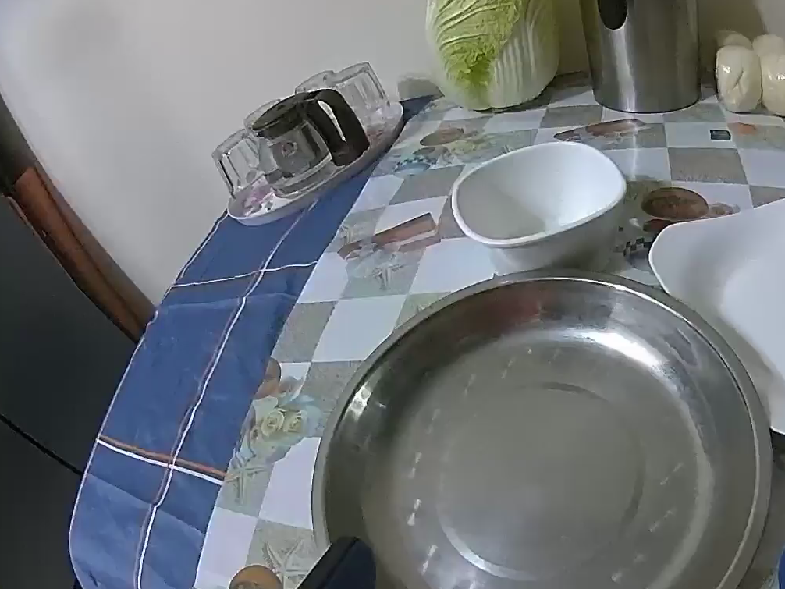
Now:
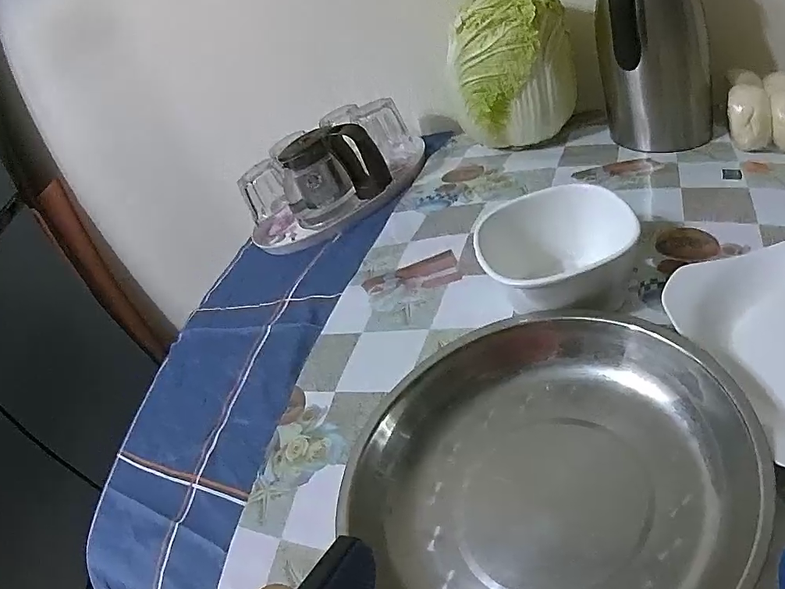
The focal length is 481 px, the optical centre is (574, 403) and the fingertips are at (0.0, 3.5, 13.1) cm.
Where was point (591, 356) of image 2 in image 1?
[575, 318]
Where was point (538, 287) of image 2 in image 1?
[520, 246]
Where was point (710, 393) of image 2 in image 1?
[702, 356]
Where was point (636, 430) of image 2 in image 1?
[624, 395]
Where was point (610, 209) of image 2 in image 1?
[595, 166]
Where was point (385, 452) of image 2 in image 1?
[362, 423]
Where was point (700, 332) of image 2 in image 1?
[690, 293]
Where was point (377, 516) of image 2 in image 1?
[356, 493]
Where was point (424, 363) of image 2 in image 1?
[402, 329]
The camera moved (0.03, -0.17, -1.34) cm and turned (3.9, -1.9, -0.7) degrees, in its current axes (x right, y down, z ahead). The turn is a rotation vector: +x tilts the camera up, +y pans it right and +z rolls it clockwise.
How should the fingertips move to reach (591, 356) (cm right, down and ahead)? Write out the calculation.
In image 1: (575, 318)
Lens distortion: small
Without the rotation = (575, 318) rotated by (-3.9, 1.9, 0.7) degrees = (592, 351)
Disparity in y = 351 − 356 = -5 px, too small to triangulate
Depth ≈ 30.4 cm
Right of the camera = (x − centre x) × depth / focal length = (591 − 574) × 30.4 / 481 = 1.1 cm
Down from the camera = (y − centre y) × depth / focal length = (356 − 403) × 30.4 / 481 = -3.0 cm
From the fingertips = (right, down, depth) − fingertips = (1.1, -3.0, 30.4) − (0.0, 3.5, 13.1) = (1.1, -6.5, 17.3) cm
Between the fingers? no
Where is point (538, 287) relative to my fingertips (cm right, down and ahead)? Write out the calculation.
In image 1: (520, 246)
Lens distortion: small
Without the rotation = (520, 246) rotated by (-3.9, 1.9, 0.7) degrees = (539, 281)
Disparity in y = 281 − 287 = -6 px, too small to triangulate
Depth ≈ 28.2 cm
Right of the camera ≈ -2.1 cm
Down from the camera ≈ -7.0 cm
From the fingertips = (right, down, depth) − fingertips = (-2.1, -7.0, 28.2) − (0.0, 3.5, 13.1) = (-2.1, -10.5, 15.1) cm
Between the fingers? no
